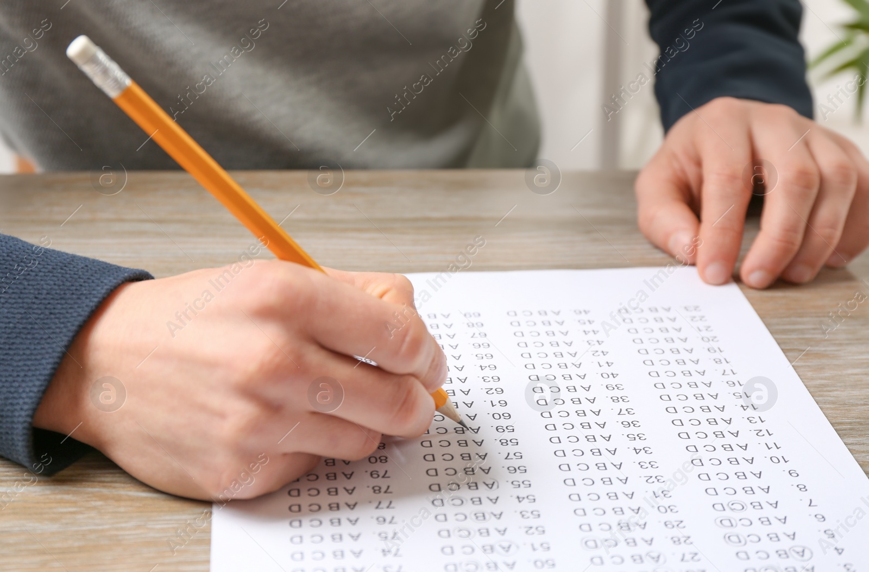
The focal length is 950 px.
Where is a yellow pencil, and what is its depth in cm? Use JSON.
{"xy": [198, 164], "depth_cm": 30.9}
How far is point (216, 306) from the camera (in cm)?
32.3
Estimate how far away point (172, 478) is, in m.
0.328
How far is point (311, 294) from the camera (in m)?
0.313
